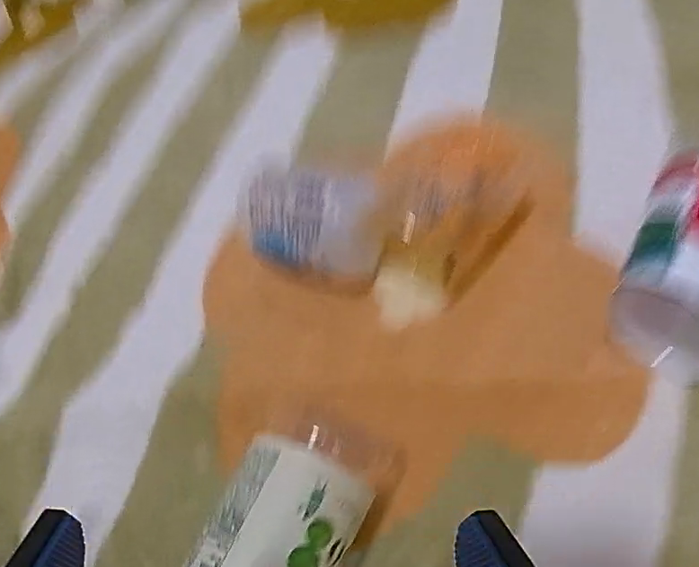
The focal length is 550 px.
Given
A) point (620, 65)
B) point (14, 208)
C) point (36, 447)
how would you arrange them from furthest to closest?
point (14, 208)
point (620, 65)
point (36, 447)

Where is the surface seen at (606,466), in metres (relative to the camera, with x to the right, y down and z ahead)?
(0.119, 0.077, 0.220)

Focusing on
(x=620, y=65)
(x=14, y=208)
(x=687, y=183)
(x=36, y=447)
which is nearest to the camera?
(x=687, y=183)

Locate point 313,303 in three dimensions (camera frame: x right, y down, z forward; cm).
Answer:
(-2.1, 1.2, 32.0)

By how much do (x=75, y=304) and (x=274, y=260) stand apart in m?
0.173

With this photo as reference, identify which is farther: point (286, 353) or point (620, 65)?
point (620, 65)

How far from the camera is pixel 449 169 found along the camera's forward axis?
278 mm

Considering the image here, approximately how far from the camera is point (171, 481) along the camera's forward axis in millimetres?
274

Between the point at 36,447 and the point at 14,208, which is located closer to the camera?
the point at 36,447

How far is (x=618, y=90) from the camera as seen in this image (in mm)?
348

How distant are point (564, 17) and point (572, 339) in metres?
0.303

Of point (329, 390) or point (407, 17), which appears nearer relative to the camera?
point (329, 390)

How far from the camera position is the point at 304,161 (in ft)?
1.294

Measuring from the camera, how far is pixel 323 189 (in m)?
0.290

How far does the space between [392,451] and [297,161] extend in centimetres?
22.8

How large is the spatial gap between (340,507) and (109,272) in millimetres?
274

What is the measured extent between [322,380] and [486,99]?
24.1 centimetres

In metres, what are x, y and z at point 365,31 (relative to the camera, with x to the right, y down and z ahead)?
(0.021, -0.228, 0.463)

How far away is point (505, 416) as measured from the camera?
0.248 metres

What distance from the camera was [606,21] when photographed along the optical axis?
38.7 centimetres

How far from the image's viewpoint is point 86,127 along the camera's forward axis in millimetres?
512

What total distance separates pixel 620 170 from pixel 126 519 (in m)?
0.359

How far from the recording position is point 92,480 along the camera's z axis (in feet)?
0.925
